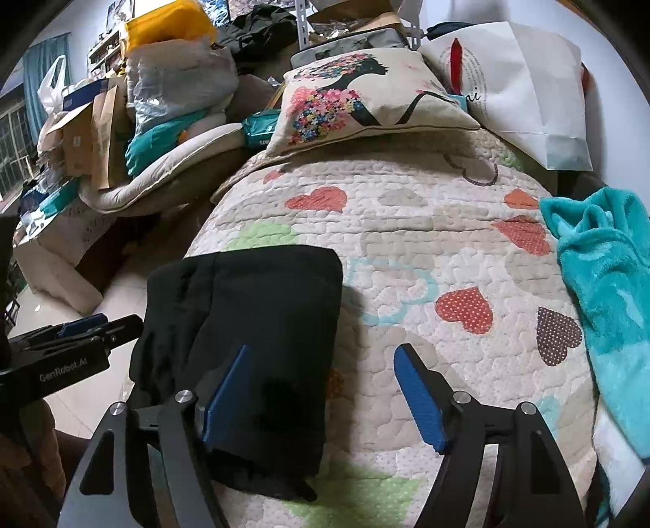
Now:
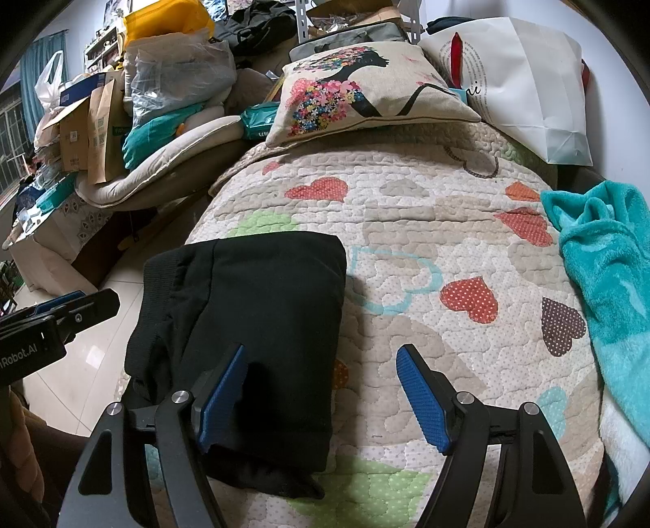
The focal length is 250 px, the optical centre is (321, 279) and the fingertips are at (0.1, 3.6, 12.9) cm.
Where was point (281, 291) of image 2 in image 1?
[278, 305]
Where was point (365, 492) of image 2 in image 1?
[356, 496]
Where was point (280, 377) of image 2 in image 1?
[277, 385]
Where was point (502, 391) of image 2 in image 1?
[494, 401]
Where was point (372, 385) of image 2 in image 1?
[366, 394]
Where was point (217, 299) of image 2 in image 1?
[217, 312]
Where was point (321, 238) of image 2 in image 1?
[317, 251]
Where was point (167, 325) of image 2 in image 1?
[170, 335]
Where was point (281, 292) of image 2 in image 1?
[278, 306]
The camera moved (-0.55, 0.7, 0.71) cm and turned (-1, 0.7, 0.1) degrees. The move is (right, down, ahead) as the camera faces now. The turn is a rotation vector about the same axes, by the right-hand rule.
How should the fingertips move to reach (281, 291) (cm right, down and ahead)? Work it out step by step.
Match in image 1: (278, 305)
Lens distortion: small
Without the rotation = (278, 305) rotated by (1, -0.7, -0.1) degrees = (275, 301)
Disparity in y = 301 − 291 = 10 px
Pixels from centre = 301 − 279 = 22 px
Depth = (focal length × move down − pixels from centre × move ahead) ÷ disparity = (250 × 0.7 − 22 × 0.71) ÷ 10 = (175 − 15.62) ÷ 10 = 159.38 ÷ 10 = 15.9 cm
Right of the camera = (x − centre x) × depth ÷ focal length = (281 − 321) × 15.9 ÷ 250 = -2.5 cm
Down from the camera = (y − centre y) × depth ÷ focal length = (291 − 279) × 15.9 ÷ 250 = 0.8 cm
Offset = (right, down, depth) − fingertips = (-2.5, 0.8, 15.9) − (0.1, 3.6, 12.9) = (-2.6, -2.8, 3.0) cm
Would closing now pinch that exact spot? no
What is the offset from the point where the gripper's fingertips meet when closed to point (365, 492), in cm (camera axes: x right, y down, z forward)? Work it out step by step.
Match in image 1: (356, 496)
Lens distortion: too large to triangulate
Depth by eye ≈ 11.8 cm
Right of the camera ≈ 2.8 cm
Down from the camera ≈ 14.0 cm
Offset = (right, down, depth) − fingertips = (2.8, 14.0, 11.8) − (0.1, 3.6, 12.9) = (2.7, 10.4, -1.1) cm
Would closing now pinch that exact spot? no
